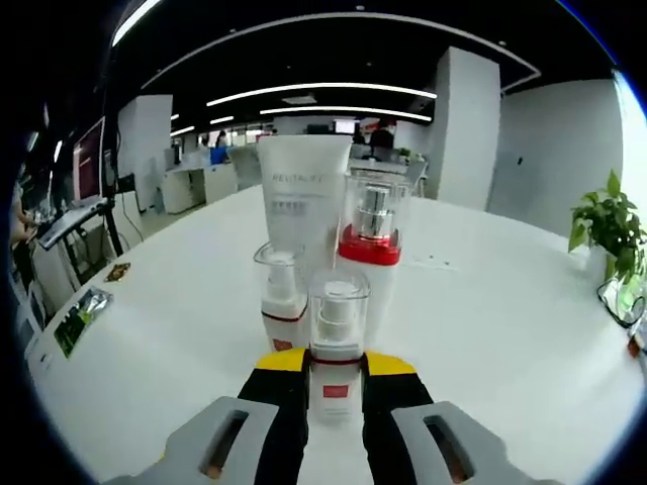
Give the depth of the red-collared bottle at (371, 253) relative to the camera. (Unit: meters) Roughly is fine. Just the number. 0.12
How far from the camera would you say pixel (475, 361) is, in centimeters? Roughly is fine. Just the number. 18
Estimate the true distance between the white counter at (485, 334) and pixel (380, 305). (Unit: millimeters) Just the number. 193
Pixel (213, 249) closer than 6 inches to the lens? no
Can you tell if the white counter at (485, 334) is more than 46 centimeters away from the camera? no
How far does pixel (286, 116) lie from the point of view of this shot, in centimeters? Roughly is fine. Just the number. 452
